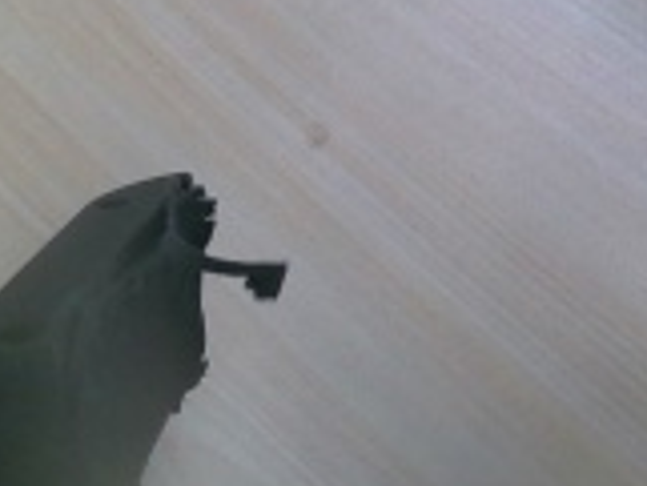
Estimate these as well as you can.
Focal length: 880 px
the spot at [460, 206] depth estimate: 0.197 metres
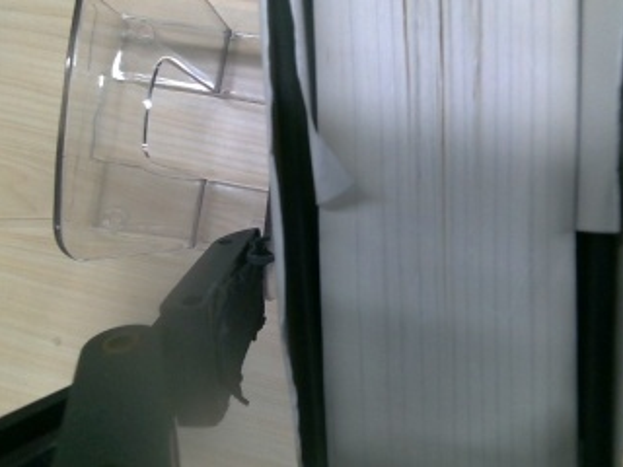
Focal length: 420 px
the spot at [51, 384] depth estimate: 0.313 metres
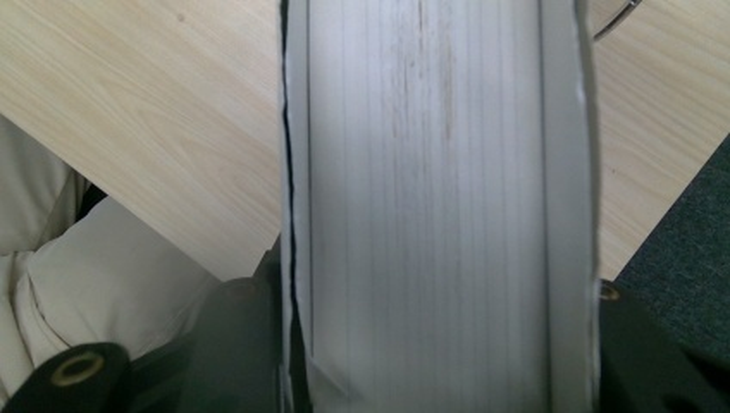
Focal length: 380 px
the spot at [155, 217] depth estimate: 0.300 metres
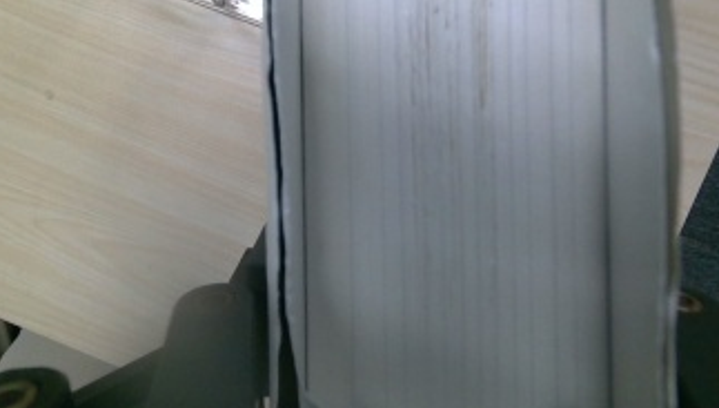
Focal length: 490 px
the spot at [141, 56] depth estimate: 0.302 metres
